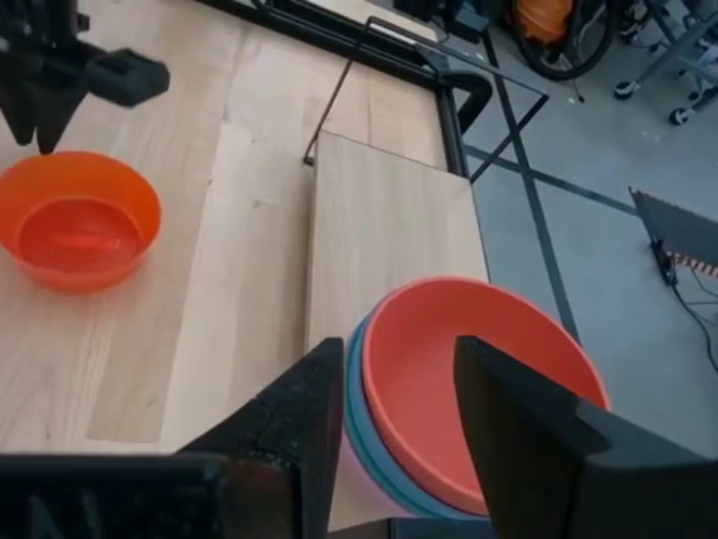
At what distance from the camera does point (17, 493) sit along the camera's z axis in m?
0.034

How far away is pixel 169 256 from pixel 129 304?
0.058 metres

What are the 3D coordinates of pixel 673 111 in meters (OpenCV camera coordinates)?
(2.279, -1.143, 3.516)

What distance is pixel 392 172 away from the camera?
542mm

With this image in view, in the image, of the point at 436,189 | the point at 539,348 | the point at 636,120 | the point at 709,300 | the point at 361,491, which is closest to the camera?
the point at 539,348

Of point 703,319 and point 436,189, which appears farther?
point 703,319

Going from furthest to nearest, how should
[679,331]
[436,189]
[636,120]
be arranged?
[636,120], [679,331], [436,189]

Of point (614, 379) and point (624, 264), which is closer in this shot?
point (614, 379)

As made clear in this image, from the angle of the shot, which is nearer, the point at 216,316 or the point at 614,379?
the point at 216,316

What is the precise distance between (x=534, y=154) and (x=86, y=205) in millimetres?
2431

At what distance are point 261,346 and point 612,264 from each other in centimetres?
223.0

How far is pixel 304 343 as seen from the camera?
40.3 cm

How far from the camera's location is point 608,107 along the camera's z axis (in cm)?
318.8

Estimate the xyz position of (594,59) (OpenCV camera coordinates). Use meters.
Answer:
(1.520, -1.357, 3.134)

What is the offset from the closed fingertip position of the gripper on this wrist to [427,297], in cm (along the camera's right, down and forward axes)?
(3.6, -0.1, 21.1)

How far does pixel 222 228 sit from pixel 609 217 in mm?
2444

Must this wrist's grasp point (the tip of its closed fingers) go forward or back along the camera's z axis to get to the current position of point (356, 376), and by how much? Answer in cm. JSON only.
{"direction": "forward", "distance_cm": 16.2}

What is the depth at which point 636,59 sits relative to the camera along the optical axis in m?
3.683

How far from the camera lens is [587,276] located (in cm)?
212.5

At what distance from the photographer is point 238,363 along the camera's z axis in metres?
0.400

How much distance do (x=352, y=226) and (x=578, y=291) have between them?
1.822 meters

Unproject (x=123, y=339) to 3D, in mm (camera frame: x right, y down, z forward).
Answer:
(-184, 55, 372)

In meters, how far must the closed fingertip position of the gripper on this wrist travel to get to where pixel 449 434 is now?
0.237

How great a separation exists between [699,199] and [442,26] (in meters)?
1.896

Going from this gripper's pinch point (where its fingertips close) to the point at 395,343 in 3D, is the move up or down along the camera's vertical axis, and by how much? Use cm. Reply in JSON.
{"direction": "down", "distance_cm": 2.9}

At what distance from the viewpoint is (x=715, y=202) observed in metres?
3.042

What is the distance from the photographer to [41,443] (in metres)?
0.315
